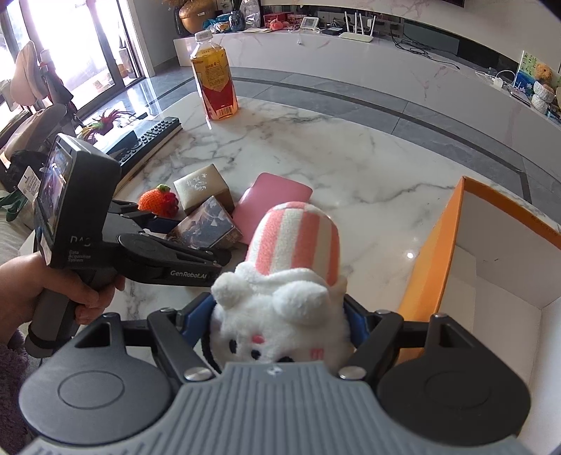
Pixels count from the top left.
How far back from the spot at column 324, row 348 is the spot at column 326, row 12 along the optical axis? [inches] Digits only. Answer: 45.0
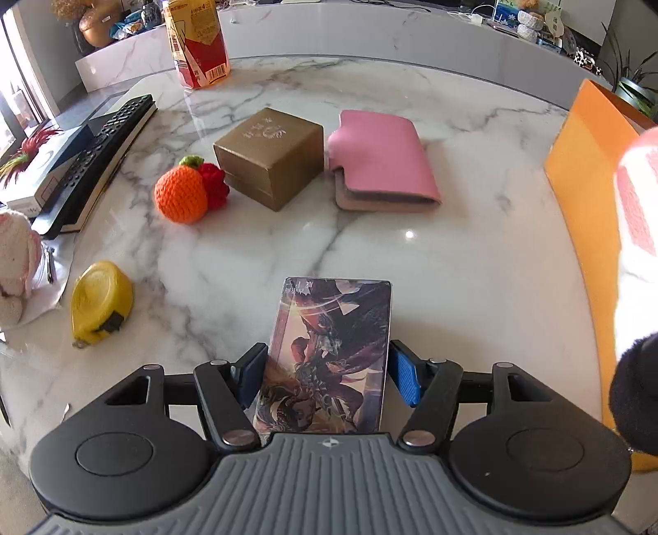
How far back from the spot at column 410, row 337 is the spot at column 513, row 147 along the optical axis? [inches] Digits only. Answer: 3.7
